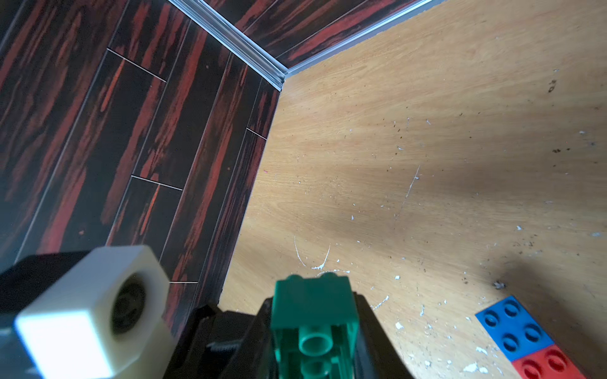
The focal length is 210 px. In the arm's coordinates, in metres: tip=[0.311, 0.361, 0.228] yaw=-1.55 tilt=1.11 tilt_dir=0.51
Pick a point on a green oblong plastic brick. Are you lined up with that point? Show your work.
Green oblong plastic brick: at (315, 315)
Spot straight below the gripper: (444, 303)
Offset right in the image ≈ 0.016 m, after correcting for the viewing angle (in raw pixels, the point is left of the landing spot)
Offset up in the image ≈ -0.001 m
Image right, in the arm's axes = (cos(yaw), sin(yaw)) = (cos(-1.55), sin(-1.55)) = (0.021, -1.000)
Image up, in the arm's axes = (-sin(yaw), cos(yaw)) = (1.000, 0.021)
Move = offset right × image right + offset up × image up = 0.016 × (0.021, -1.000) + (-0.001) × (1.000, 0.021) = (-0.001, -0.016) m
New position = tip + move = (0.311, 0.361) + (-0.001, -0.016) = (0.310, 0.345) m
Distance to move = √((-0.001)² + (-0.016)²) = 0.016 m
Lined up (within 0.02 m)? 0.016 < 0.02, so yes
